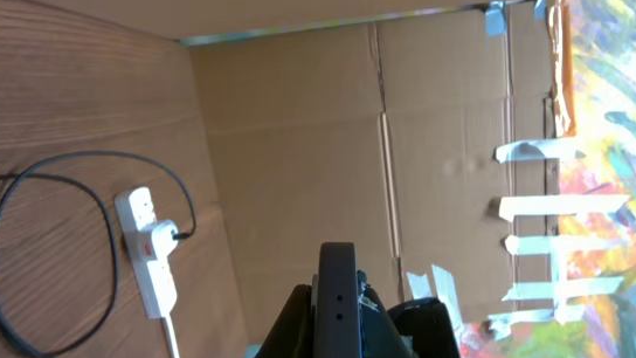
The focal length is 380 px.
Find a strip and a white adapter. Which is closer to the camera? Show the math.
Strip: at (553, 204), depth ~ 95.7 cm
White adapter: at (147, 234), depth ~ 54.9 cm
Compare the depths: 54.9 < 95.7
Closer to the camera: white adapter
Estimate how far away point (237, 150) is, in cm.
94.0
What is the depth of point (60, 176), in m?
0.45
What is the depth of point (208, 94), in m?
0.91
